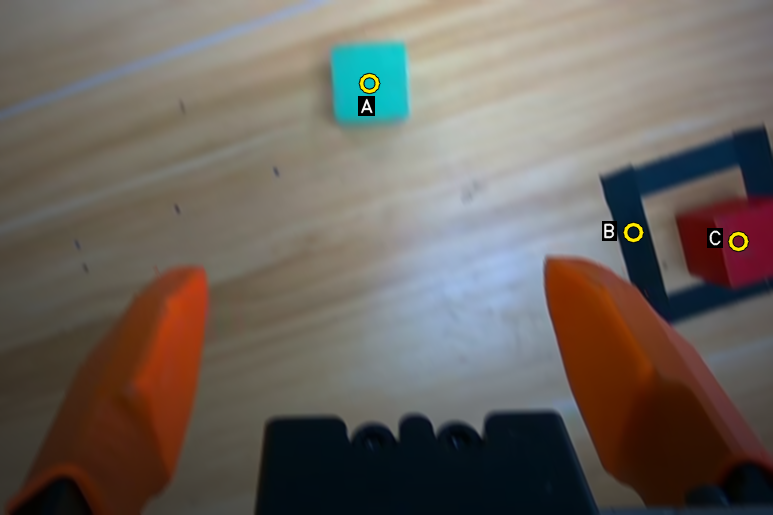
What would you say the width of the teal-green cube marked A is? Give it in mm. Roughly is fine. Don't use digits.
Forty-one millimetres.
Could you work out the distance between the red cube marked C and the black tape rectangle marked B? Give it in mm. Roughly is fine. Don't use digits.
Fifty-six millimetres.
